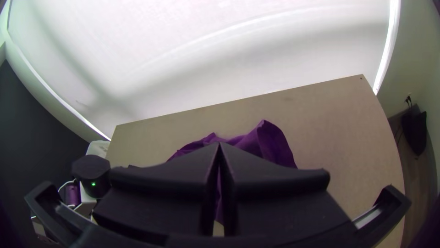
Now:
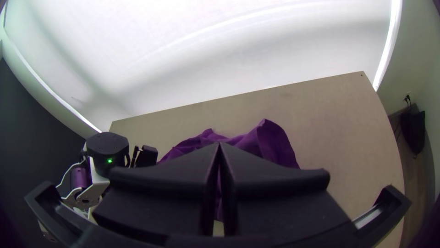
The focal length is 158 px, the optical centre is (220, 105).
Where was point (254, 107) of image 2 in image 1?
[255, 111]
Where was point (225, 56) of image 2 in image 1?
[227, 61]
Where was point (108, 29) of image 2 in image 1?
[113, 35]
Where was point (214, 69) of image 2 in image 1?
[216, 74]
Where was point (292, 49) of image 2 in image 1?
[292, 54]
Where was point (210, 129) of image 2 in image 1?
[213, 133]
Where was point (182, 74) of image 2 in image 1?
[185, 79]
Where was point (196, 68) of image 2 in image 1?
[199, 73]
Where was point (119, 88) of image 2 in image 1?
[123, 92]
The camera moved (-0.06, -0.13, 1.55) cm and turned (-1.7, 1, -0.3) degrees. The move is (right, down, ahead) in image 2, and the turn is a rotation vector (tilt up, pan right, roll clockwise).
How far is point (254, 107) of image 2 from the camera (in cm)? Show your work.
Same point in image 1: (255, 111)
Lens distortion: small
With the camera's turn undone = (255, 111) rotated by (1.7, -1, 0.3) degrees = (252, 106)
Parallax in x = 252 − 254 = -2 px, too small to triangulate
Depth by eye ≈ 46.4 cm
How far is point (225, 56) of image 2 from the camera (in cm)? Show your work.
Same point in image 1: (227, 61)
Lens distortion: small
With the camera's turn undone = (227, 61) rotated by (1.7, -1, 0.3) degrees = (225, 56)
Parallax in x = 225 − 225 = 0 px, too small to triangulate
Depth by eye ≈ 47.2 cm
